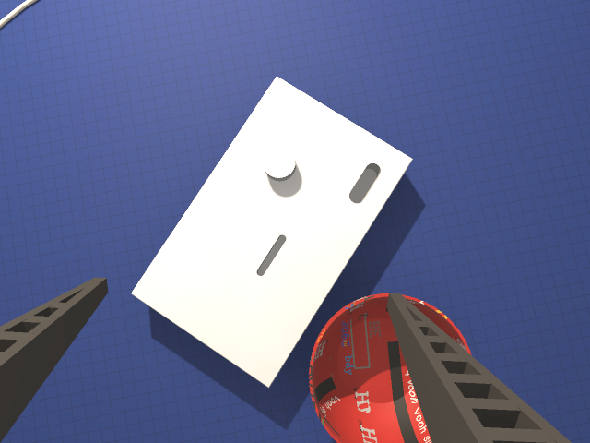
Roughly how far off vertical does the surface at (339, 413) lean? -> 29 degrees
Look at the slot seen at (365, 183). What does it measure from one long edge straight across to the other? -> 0.4 inches
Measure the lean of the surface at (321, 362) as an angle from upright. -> 29 degrees
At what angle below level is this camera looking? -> 84 degrees
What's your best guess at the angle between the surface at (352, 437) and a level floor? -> 75 degrees
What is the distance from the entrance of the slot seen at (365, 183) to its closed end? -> 0.6 inches
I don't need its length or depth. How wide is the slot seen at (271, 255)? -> 0.2 inches
